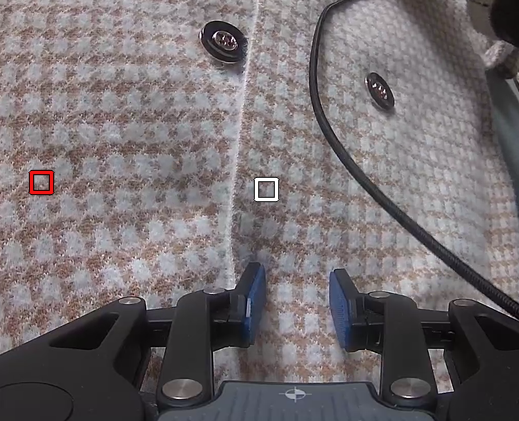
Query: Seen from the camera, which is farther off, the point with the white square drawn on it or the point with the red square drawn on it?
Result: point with the white square drawn on it
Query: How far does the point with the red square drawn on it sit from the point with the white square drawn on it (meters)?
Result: 0.094
